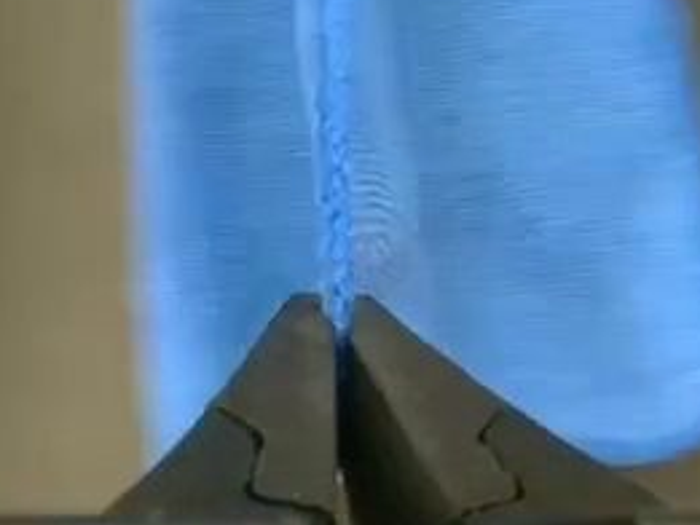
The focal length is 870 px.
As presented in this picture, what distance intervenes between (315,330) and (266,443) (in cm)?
2.7

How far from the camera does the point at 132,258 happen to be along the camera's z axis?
20.4 cm

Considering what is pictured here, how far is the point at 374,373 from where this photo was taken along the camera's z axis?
0.085 meters

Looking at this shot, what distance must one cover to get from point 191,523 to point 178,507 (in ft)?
0.078

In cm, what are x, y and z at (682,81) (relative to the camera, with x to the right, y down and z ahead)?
(7.6, -4.2, 20.7)

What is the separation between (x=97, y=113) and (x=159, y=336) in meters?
0.060

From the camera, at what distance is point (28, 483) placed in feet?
0.639

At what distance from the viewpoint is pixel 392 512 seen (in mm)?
80

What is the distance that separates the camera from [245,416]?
7.4 cm

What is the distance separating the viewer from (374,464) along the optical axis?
0.084m

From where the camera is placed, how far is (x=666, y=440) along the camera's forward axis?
0.627ft

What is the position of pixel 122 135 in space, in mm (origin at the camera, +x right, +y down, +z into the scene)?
(-57, -32, 210)

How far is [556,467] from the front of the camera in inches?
2.67

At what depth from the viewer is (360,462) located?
88 millimetres

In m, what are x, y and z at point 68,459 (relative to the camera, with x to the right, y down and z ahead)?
(-0.064, 0.045, 0.195)
